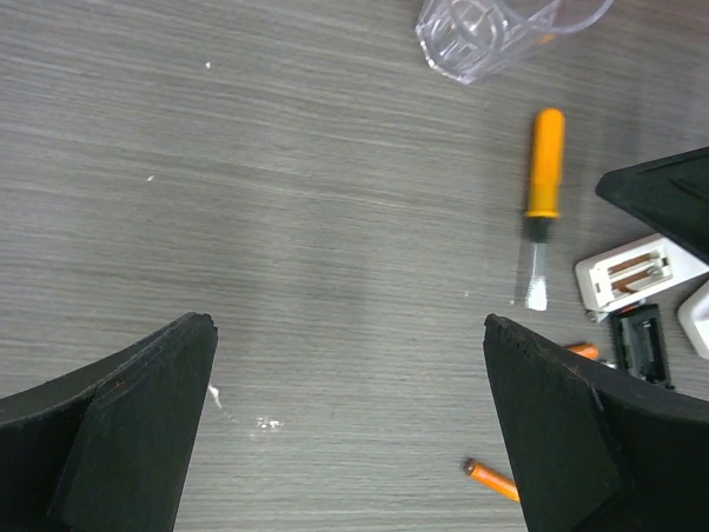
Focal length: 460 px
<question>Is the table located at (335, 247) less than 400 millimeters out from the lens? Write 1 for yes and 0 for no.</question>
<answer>1</answer>
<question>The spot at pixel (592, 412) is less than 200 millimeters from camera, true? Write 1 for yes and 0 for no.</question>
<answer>1</answer>
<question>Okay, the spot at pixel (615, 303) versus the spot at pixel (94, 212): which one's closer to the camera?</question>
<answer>spot at pixel (94, 212)</answer>
